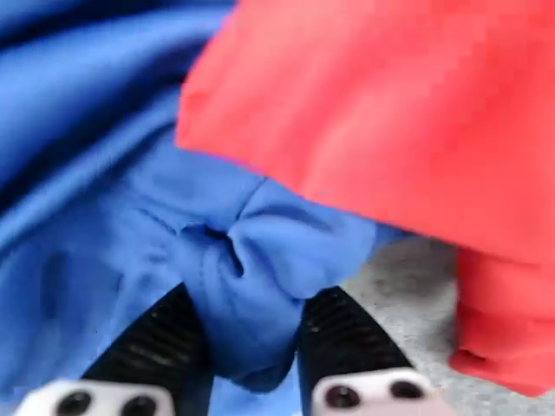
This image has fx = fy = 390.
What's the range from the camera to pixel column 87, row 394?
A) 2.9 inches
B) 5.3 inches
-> A
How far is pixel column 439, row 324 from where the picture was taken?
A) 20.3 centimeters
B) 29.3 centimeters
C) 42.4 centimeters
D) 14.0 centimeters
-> D
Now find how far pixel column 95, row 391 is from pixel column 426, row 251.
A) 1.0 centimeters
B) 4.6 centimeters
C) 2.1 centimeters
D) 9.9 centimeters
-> D
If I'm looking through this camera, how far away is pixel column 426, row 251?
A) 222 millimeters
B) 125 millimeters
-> B
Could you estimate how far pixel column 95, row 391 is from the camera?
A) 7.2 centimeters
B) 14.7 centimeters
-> A
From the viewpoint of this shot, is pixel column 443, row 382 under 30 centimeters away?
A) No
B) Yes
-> B
